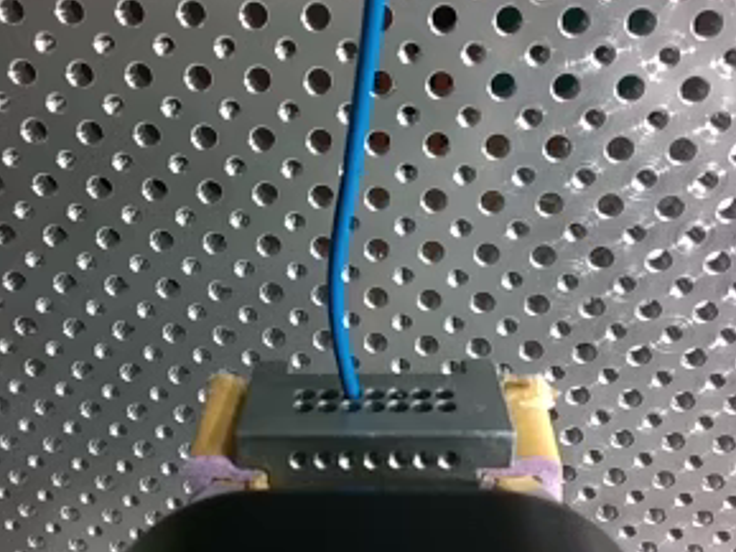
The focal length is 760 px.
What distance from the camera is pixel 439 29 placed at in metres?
0.248

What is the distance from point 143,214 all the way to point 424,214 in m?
0.102

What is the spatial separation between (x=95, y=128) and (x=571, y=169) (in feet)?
0.547

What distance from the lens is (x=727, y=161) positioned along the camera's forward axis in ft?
0.841

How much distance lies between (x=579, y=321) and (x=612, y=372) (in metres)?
0.029

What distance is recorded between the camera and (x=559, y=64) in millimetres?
246

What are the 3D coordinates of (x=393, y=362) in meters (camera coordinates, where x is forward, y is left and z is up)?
(0.302, -0.010, -0.034)

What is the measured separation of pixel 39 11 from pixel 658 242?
0.727 feet

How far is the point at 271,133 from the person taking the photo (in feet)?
0.877

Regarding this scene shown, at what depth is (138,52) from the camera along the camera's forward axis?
254 millimetres

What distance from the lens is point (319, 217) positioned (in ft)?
0.906

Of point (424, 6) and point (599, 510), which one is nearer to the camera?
point (424, 6)

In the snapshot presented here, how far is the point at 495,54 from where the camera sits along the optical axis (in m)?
0.246

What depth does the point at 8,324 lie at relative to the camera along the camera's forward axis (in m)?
0.307

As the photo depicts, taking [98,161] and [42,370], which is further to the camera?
[42,370]

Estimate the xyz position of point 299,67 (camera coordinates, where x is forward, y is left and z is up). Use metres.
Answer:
(0.253, 0.022, 0.068)

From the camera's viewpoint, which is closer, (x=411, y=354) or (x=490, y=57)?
(x=490, y=57)
